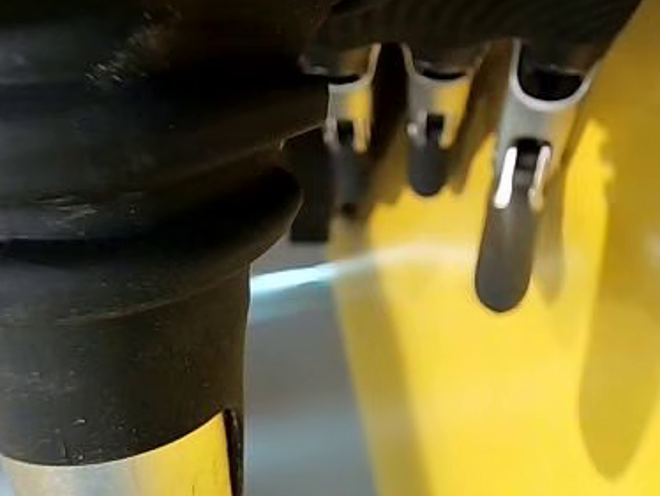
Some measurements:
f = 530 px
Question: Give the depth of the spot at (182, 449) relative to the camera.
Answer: About 3.1 inches

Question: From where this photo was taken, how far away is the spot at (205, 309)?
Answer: About 2.8 inches

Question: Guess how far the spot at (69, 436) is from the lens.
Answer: About 2.8 inches

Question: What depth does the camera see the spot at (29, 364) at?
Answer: About 2.5 inches

